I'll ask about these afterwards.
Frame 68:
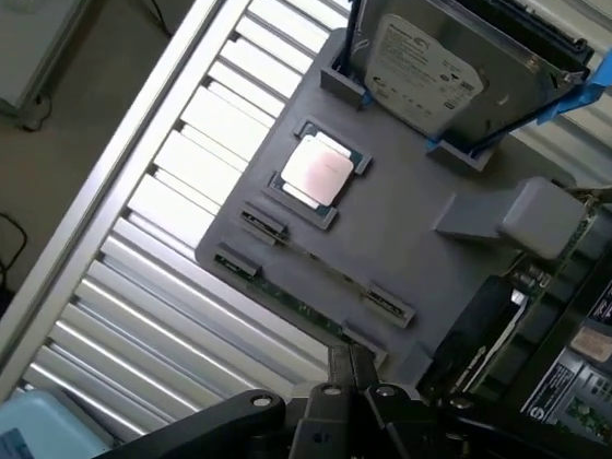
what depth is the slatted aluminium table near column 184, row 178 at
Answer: 334 millimetres
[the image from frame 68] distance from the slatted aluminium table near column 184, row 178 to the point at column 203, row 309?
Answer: 103 millimetres
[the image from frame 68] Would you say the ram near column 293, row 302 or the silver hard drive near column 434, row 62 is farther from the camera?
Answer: the ram
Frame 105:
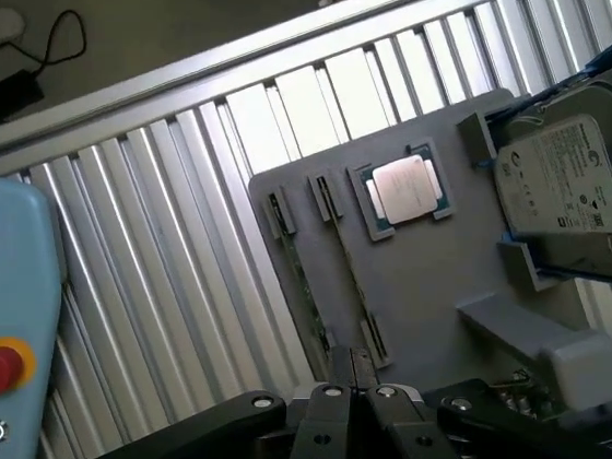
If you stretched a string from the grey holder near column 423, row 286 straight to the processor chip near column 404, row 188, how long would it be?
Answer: 75 millimetres
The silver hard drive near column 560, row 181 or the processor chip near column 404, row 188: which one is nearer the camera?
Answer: the silver hard drive
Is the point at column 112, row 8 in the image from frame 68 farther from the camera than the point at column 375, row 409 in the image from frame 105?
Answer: yes
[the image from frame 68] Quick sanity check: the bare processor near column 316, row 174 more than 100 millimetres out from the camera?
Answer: yes
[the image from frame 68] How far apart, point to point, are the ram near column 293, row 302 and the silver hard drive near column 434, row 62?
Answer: 192 millimetres
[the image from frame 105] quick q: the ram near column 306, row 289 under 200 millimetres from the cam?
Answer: no
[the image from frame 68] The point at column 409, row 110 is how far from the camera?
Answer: 289 millimetres
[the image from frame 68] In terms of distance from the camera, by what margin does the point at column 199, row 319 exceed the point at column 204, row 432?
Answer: 249 millimetres
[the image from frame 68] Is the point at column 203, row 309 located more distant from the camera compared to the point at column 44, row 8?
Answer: no
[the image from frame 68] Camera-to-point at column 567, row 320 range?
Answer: 308 millimetres
